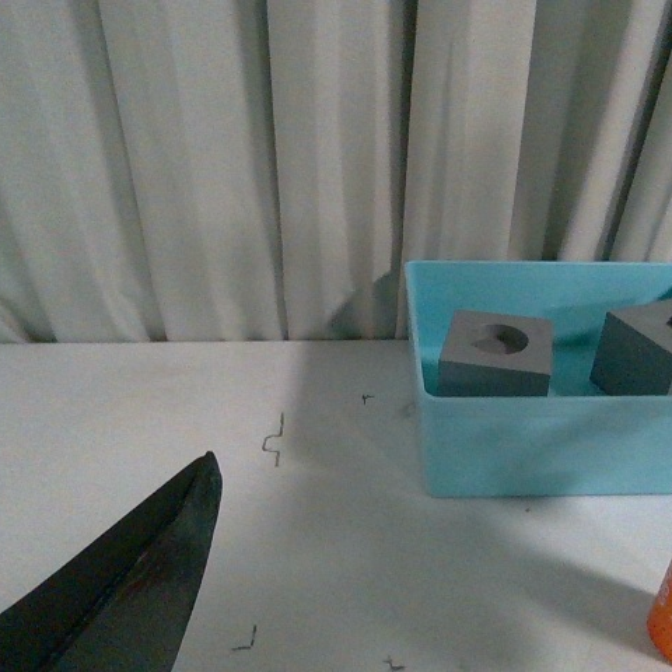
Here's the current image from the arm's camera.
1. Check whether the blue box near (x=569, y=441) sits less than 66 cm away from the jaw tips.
yes
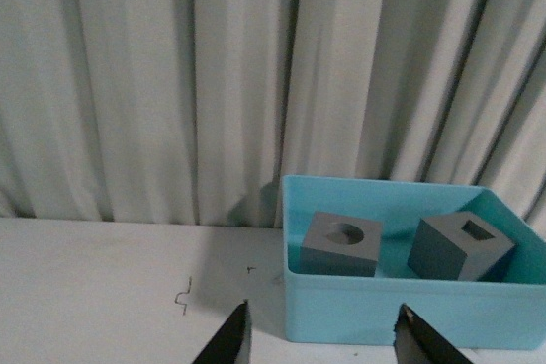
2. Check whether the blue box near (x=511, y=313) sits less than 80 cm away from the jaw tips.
yes
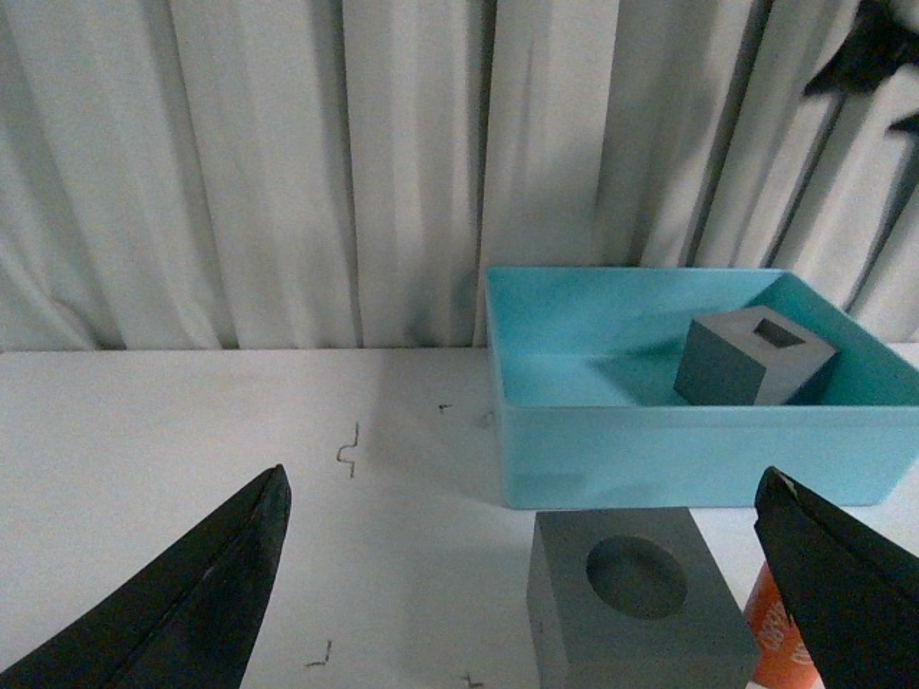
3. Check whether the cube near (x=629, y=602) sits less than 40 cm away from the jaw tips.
yes
